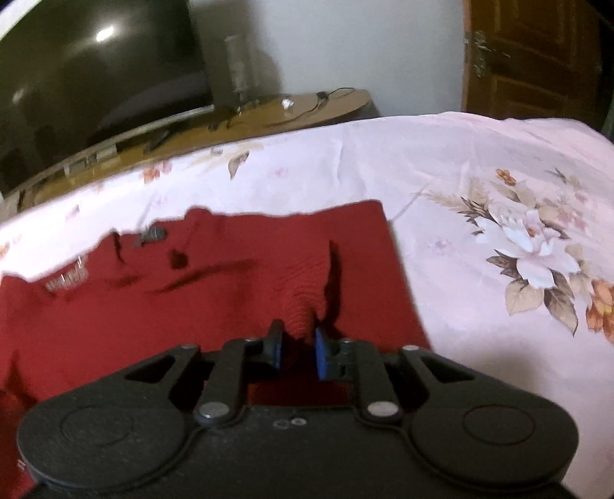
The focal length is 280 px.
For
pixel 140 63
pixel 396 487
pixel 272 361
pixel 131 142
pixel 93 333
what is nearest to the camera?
pixel 396 487

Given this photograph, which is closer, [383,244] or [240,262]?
[383,244]

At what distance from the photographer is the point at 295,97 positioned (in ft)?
2.925

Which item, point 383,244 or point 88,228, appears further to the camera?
point 88,228

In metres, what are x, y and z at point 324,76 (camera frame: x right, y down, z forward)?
(0.095, -0.703, 0.935)

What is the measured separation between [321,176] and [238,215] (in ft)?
0.388

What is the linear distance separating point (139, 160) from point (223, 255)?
73.5cm

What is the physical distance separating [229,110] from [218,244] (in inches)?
33.44

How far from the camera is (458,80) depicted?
91.6cm

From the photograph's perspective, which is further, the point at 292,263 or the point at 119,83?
the point at 119,83

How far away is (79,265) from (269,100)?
892 millimetres

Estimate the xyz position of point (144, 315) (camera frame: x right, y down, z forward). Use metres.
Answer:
(-0.108, 0.038, 0.175)

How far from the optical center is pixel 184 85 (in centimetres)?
70.0

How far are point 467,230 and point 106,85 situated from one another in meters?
1.032

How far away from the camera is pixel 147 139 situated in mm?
829

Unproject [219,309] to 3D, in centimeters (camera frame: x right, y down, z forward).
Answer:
(-4.7, 2.9, 16.2)

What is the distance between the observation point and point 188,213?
0.855ft

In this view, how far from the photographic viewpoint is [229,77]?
80.7 cm

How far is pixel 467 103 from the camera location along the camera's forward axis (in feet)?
2.848

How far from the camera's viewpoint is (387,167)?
0.316m

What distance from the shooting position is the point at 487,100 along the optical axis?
83.4 cm

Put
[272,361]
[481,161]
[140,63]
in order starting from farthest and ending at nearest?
[140,63], [481,161], [272,361]

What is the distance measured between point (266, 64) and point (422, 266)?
1023mm
